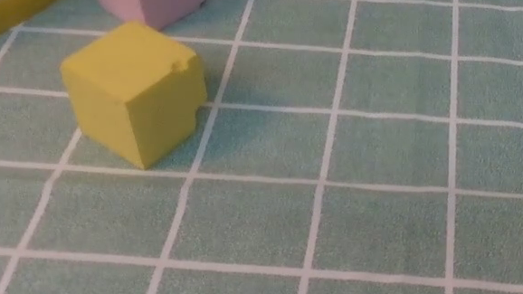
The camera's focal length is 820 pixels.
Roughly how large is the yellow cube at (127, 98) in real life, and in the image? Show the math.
Physical span ≈ 5.5 cm
Edges: (81, 130), (196, 54)
Span in the image = √((196 − 81)² + (130 − 54)²) = 138 px
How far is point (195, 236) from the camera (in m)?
0.29
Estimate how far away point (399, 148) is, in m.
0.32
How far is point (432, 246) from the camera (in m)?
0.29
